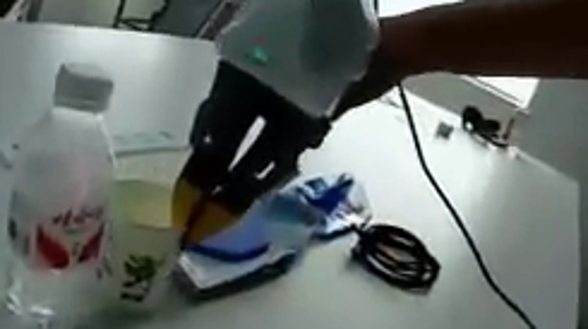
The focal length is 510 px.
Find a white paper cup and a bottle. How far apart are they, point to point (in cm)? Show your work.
White paper cup: at (142, 236), depth ≈ 32.6 cm
Bottle: at (63, 169), depth ≈ 25.9 cm
Gap in the image plane ≈ 5.3 cm
Depth gap = 32.6 - 25.9 = 6.7 cm
Distance = √(gap in the image plane² + depth gap²) = √(5.3² + 6.7²) = 8.5 cm
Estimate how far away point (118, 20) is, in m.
3.320
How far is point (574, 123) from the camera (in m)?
2.075
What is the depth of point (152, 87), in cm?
87.7
